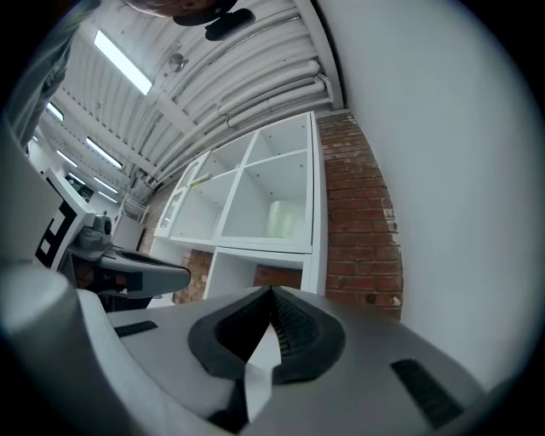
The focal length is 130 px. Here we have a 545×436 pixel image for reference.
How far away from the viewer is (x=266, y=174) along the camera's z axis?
1.625ft

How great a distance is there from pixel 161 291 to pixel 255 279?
53.6 centimetres

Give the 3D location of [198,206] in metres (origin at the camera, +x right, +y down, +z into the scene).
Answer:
(-0.443, -0.074, 0.706)

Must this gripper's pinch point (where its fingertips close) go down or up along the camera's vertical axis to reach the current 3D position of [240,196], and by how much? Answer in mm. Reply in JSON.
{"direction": "up", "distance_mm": 136}

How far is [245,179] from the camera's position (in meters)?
0.49

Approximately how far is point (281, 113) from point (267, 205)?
38.37 inches

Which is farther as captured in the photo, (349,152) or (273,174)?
(349,152)

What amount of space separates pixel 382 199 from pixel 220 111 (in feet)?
4.85

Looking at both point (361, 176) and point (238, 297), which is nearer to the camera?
point (238, 297)

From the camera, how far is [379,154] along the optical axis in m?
0.53

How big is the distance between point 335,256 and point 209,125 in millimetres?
1707

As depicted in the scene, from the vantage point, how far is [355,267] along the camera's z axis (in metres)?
0.43

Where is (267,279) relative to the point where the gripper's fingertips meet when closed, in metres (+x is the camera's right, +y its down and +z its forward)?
(-0.017, 0.228, 0.454)

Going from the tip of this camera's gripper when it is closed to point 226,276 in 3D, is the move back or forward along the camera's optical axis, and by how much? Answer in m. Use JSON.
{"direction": "forward", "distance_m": 0.272}

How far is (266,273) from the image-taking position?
22.48 inches

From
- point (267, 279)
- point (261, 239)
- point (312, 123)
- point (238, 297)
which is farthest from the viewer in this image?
point (267, 279)

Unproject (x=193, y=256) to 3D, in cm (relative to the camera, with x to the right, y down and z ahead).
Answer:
(-60.2, 28.9, 86.9)

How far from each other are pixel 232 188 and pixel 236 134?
115.9 cm

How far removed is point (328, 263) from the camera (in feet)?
1.59

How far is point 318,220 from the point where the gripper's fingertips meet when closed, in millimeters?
193

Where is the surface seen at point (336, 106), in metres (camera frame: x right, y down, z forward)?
(0.622, -1.100, 0.939)

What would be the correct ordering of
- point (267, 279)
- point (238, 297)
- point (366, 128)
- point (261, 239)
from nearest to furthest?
1. point (238, 297)
2. point (261, 239)
3. point (267, 279)
4. point (366, 128)

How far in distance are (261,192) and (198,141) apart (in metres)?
1.45

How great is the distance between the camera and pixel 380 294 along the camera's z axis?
1.149 ft

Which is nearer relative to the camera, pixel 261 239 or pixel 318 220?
pixel 318 220

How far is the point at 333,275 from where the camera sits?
1.499ft

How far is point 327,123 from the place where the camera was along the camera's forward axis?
0.90 metres
